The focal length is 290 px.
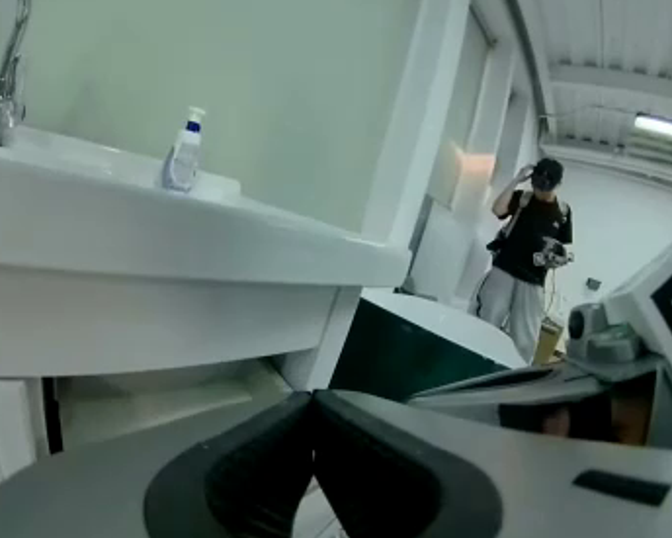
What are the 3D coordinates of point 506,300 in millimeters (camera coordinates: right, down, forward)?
(986, 185, 1595)

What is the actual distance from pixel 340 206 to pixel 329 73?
0.519 m

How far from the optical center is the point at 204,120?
2.279ft

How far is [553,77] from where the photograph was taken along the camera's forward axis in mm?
2025

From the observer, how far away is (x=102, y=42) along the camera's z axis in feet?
1.442

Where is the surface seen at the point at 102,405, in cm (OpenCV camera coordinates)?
(-24.8, 15.3, 24.9)

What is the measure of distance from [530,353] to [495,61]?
6.556 ft

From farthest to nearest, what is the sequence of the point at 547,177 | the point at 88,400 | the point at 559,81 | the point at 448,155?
the point at 559,81 > the point at 448,155 > the point at 547,177 > the point at 88,400

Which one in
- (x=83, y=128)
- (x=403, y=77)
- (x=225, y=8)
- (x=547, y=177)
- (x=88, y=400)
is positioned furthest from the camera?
(x=547, y=177)

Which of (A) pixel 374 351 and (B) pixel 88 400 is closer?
(B) pixel 88 400

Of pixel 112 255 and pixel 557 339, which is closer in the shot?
pixel 112 255

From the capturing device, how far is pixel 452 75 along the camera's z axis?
123.1 centimetres

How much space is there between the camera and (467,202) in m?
1.935

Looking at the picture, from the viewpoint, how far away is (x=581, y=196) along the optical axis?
9.474ft

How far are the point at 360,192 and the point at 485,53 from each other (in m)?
1.668

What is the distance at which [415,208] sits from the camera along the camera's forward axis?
1337 millimetres

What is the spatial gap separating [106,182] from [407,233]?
1.329m

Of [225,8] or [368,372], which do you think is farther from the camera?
[225,8]

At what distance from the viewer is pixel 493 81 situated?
178.8cm

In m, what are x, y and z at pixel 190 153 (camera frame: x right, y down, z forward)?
(-0.266, -0.213, 0.481)

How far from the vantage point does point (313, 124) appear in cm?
96.5

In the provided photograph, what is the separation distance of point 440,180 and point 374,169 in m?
0.709

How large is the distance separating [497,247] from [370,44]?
130.9 cm
